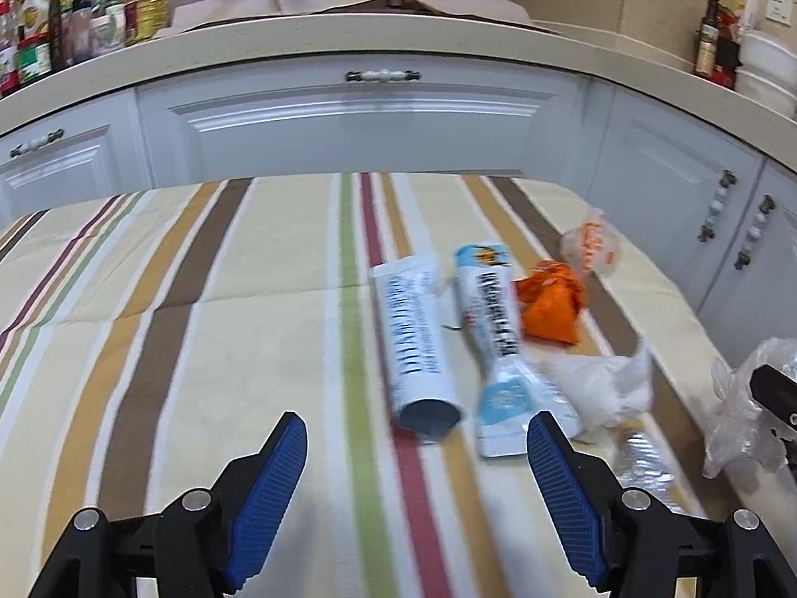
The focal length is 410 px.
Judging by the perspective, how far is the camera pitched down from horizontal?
roughly 38 degrees
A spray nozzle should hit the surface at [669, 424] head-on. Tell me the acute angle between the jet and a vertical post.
roughly 0 degrees
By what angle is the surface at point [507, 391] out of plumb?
roughly 37 degrees
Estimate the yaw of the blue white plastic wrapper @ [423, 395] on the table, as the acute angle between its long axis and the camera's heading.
roughly 8 degrees
